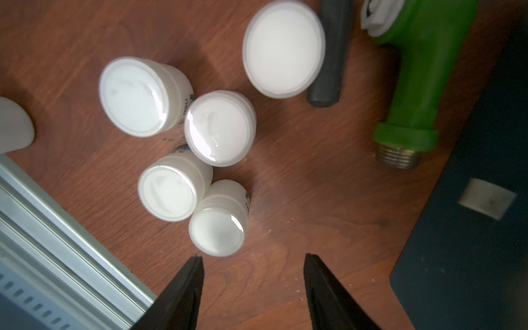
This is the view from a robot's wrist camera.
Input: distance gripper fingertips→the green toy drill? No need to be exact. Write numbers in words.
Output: One hundred thirty millimetres
